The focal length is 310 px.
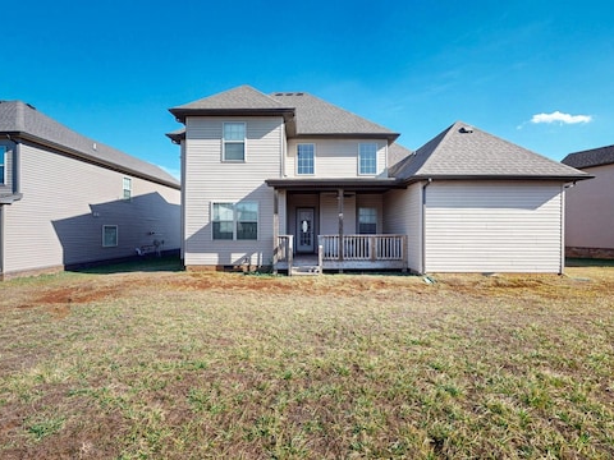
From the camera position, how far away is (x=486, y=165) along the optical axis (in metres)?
9.91

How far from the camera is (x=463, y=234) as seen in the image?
32.1ft

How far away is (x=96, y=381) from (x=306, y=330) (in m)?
2.77

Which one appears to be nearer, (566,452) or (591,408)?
(566,452)

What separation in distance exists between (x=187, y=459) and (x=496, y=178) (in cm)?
1046

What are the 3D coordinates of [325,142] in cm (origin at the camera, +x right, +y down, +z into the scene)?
(76, -368, 1279)

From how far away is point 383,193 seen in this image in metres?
13.1

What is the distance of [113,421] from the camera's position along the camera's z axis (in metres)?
2.60

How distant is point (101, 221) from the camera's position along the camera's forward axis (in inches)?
547

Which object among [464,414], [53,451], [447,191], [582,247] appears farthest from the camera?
[582,247]

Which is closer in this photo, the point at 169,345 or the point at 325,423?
the point at 325,423

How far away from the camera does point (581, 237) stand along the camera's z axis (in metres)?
16.9

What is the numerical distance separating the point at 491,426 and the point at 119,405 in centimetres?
329

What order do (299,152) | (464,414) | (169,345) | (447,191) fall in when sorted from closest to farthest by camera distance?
(464,414) < (169,345) < (447,191) < (299,152)

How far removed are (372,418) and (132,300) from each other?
6.06 meters

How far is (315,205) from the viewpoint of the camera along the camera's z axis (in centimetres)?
1318

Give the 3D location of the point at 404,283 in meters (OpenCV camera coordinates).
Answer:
(2.80, 1.52, 8.79)

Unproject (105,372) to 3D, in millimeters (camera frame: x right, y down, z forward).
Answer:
(-2301, 1624, 3449)

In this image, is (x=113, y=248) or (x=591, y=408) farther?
(x=113, y=248)

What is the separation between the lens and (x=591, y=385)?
10.5 ft

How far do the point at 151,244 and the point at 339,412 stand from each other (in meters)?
17.6

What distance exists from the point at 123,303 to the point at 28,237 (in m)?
7.12

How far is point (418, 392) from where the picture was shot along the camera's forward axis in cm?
305
